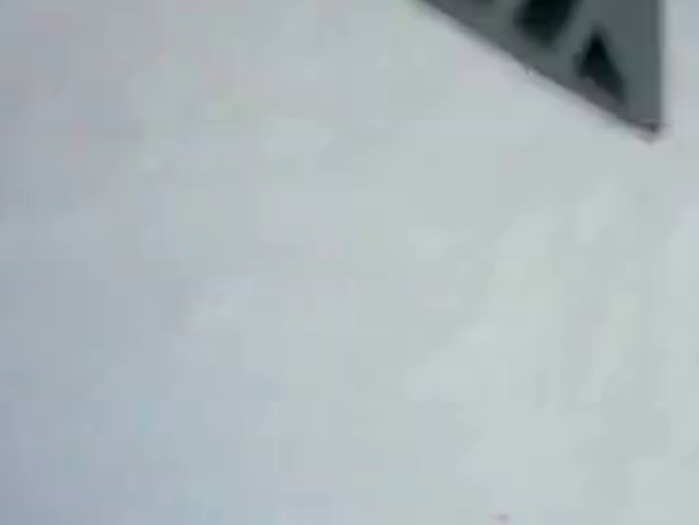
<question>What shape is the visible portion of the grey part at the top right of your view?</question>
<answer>It is roughly triangular, tapering down to a point.</answer>
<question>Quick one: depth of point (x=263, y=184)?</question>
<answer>215 millimetres</answer>
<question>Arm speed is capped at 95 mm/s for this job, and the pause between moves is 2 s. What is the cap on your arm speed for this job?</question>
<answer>95 mm/s</answer>
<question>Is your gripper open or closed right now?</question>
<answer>Can't tell from this view</answer>
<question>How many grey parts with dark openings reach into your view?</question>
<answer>Just one</answer>
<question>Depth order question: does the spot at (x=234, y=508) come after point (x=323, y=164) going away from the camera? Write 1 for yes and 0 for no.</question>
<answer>0</answer>
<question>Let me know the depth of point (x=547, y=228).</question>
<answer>204 millimetres</answer>
